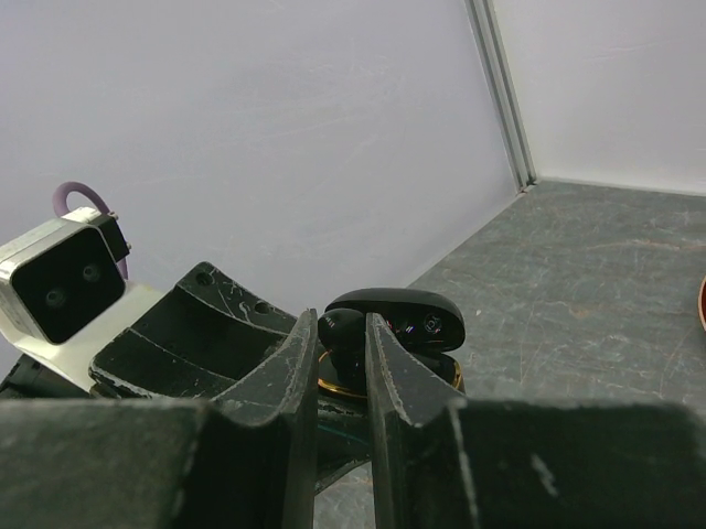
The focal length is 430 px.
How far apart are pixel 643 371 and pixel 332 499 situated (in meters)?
0.340

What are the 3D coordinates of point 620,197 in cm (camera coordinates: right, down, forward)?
(41.5, -10.4, 65.7)

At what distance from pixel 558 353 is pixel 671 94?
394 mm

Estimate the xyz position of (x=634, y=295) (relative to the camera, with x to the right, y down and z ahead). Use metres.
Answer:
(0.330, 0.036, 0.495)

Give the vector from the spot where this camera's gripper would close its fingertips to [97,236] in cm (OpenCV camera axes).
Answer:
(-11.2, -3.4, 4.3)

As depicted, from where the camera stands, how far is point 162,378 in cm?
16.7

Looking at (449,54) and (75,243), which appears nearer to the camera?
(75,243)

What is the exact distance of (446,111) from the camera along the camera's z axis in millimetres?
750

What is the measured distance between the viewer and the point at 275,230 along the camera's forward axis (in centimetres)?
66.1

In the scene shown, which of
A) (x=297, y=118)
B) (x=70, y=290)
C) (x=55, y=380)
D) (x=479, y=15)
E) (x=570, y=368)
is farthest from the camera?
(x=479, y=15)

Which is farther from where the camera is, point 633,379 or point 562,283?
point 562,283

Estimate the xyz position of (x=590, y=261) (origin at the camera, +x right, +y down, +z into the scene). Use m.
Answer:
(0.321, -0.005, 0.572)

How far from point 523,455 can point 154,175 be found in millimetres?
610

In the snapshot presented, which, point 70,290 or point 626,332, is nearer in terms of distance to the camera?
point 70,290

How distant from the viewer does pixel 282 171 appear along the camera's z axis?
25.29 inches

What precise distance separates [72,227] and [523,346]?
0.472 meters

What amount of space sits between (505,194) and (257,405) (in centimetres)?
87.7

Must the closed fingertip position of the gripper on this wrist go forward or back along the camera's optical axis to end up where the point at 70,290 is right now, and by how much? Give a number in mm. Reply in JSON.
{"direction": "forward", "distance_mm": 34}

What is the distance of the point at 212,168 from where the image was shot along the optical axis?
0.594 m

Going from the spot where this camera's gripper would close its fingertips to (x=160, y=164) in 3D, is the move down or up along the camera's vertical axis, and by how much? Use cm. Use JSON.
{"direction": "up", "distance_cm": 15.3}

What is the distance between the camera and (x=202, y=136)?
1.894ft

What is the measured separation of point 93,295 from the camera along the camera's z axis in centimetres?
19.2

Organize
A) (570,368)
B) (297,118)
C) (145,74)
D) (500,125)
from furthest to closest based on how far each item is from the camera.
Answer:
(500,125), (297,118), (145,74), (570,368)

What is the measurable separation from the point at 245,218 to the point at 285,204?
6.4cm

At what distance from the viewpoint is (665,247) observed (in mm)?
536

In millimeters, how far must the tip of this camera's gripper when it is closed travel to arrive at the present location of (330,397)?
28

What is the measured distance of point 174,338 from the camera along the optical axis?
0.184 m
